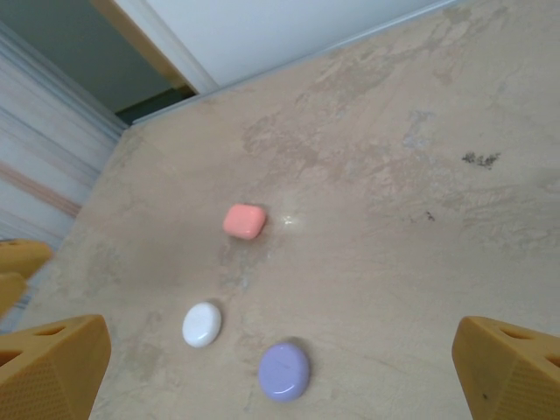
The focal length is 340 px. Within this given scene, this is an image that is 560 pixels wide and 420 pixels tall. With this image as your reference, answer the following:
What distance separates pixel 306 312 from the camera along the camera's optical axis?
345mm

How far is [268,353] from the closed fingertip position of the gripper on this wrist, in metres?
0.251

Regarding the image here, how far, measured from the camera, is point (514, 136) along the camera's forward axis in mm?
323

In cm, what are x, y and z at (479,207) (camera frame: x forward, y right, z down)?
(30.7, 18.0, -0.1)

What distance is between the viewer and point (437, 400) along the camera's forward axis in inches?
9.89

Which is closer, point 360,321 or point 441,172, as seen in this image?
point 360,321

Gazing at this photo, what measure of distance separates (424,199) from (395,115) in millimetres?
131

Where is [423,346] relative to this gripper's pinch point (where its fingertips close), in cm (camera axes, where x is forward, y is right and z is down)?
(18.1, 11.4, 7.5)

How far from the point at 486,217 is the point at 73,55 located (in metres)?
3.424

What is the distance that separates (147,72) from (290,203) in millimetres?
2904

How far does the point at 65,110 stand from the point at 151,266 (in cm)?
55.6

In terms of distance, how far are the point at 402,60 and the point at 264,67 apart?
0.372 meters

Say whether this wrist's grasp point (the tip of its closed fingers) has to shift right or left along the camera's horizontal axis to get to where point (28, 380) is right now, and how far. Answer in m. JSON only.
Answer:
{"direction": "left", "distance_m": 0.051}

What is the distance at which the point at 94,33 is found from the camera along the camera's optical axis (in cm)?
260.7

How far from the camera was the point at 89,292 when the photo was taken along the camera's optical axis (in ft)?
1.892

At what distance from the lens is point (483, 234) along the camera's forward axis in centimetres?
29.4

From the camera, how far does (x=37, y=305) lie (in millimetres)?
653

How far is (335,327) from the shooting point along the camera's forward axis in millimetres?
321

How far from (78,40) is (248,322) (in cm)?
315.3

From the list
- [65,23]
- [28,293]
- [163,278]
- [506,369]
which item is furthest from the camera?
[65,23]

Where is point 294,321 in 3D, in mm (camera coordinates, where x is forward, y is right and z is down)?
(348, 13, 115)

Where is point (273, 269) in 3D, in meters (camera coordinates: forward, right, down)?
(0.396, -0.009, 0.070)

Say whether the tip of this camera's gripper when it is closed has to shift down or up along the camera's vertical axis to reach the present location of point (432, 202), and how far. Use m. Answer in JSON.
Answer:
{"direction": "up", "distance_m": 0.042}

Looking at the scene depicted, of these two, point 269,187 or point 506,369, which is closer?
point 506,369

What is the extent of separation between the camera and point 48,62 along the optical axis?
78.7 centimetres

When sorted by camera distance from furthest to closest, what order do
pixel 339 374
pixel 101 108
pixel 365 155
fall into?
1. pixel 101 108
2. pixel 365 155
3. pixel 339 374
